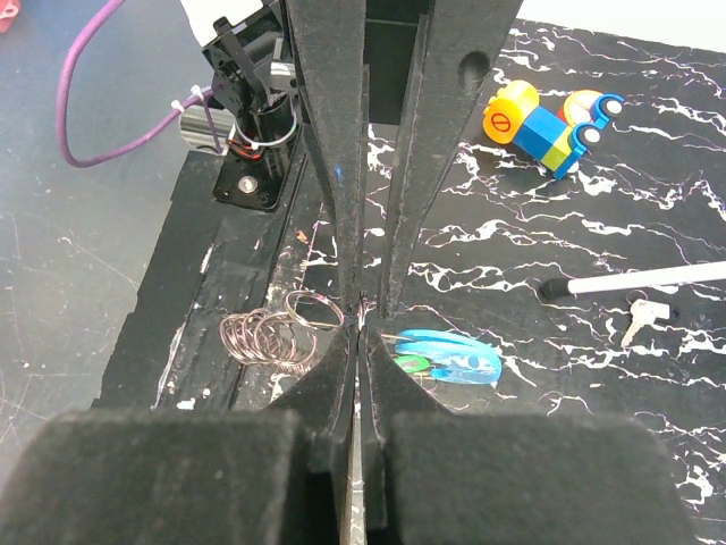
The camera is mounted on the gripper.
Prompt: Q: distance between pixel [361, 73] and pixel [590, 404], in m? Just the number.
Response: 0.398

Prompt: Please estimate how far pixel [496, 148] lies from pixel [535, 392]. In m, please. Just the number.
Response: 0.269

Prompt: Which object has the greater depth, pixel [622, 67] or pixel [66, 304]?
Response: pixel [622, 67]

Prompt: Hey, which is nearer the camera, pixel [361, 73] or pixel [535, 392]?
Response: pixel [361, 73]

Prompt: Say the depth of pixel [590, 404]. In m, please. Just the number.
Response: 0.406

